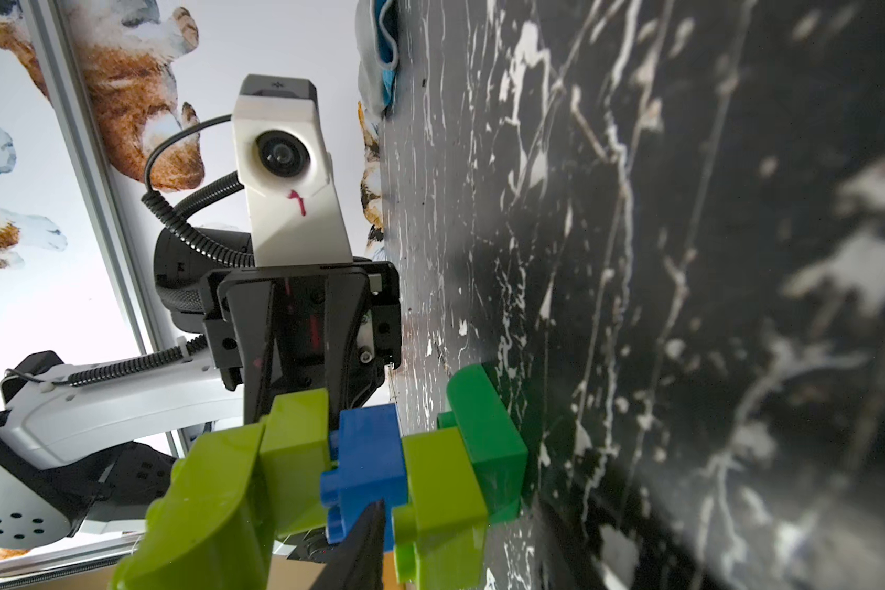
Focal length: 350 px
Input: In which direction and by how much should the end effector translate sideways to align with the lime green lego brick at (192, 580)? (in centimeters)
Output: left by 5.8 cm
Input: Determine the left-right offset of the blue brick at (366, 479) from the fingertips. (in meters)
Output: left by 0.026 m
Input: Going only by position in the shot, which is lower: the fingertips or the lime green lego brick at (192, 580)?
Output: the lime green lego brick at (192, 580)
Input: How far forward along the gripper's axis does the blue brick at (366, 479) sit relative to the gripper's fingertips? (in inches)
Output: 0.2 in
